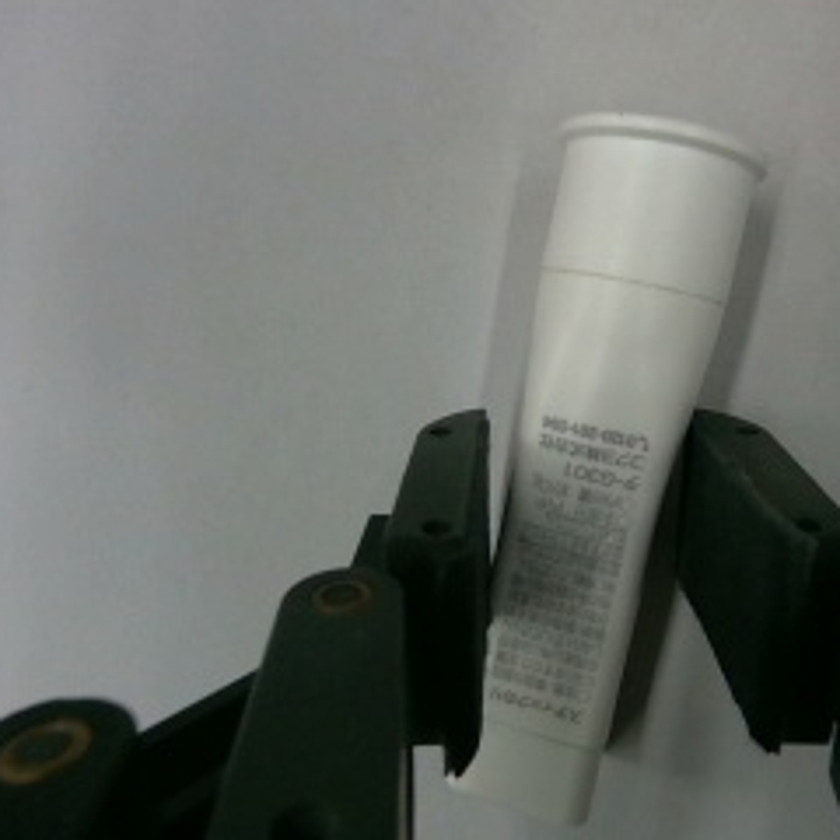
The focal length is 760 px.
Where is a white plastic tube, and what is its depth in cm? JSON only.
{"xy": [663, 176], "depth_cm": 8.6}
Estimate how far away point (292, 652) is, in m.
0.062
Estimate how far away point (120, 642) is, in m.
0.136
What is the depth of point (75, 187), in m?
0.132
